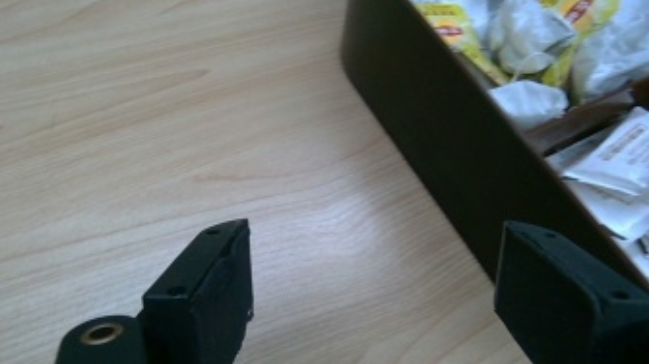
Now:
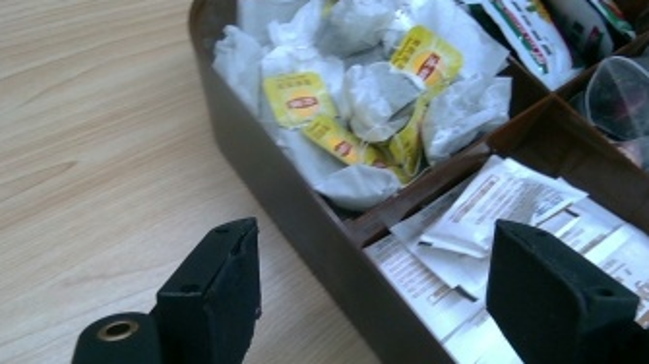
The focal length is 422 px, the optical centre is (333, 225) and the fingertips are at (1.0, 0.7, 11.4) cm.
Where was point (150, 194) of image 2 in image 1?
[278, 109]
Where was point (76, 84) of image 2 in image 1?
[212, 0]
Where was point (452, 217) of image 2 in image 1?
[602, 156]
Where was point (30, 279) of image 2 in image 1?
[163, 171]
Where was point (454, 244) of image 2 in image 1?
[602, 182]
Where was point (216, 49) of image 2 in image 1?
out of view
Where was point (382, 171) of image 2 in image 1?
[550, 89]
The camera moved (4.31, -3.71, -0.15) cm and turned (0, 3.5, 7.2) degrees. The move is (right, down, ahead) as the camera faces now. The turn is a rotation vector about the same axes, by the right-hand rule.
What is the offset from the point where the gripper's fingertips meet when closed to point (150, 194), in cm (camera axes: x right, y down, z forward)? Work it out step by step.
Match in image 1: (278, 109)
Lens distortion: small
With the camera's turn undone = (278, 109) rotated by (0, -3.5, -7.2) degrees = (237, 117)
Parallax in x = 237 - 150 = 87 px
Pixels from centre = 237 - 333 = -96 px
Depth = (focal length * move right - pixels from centre * move ahead) / parallax = (422 * 4.31 - (-96) * (-0.15)) / 87 = (1818.82 - 14.4) / 87 = 1804.42 / 87 = 20.7 cm
Right of the camera = (x - centre x) * depth / focal length = (150 - 333) * 20.7 / 422 = -9.0 cm
Down from the camera = (y - centre y) * depth / focal length = (194 - 225) * 20.7 / 422 = -1.5 cm
From the fingertips = (right, down, depth) - fingertips = (-9.0, -1.5, 20.7) - (1.0, 0.7, 11.4) = (-10.0, -2.2, 9.3) cm
Would closing now pinch that exact spot? no
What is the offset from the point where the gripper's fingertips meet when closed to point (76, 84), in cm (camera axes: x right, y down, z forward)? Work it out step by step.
Match in image 1: (212, 0)
Lens distortion: small
With the camera's turn undone = (212, 0) rotated by (0, -3.5, -7.2) degrees = (156, 14)
Parallax in x = 156 - 76 = 80 px
Pixels from centre = 156 - 333 = -177 px
Depth = (focal length * move right - pixels from centre * move ahead) / parallax = (422 * 4.31 - (-177) * (-0.15)) / 80 = (1818.82 - 26.55) / 80 = 1792.27 / 80 = 22.4 cm
Right of the camera ≈ -13.8 cm
Down from the camera ≈ -7.6 cm
From the fingertips = (right, down, depth) - fingertips = (-13.8, -7.6, 22.4) - (1.0, 0.7, 11.4) = (-14.8, -8.3, 11.0) cm
Would closing now pinch that exact spot? no
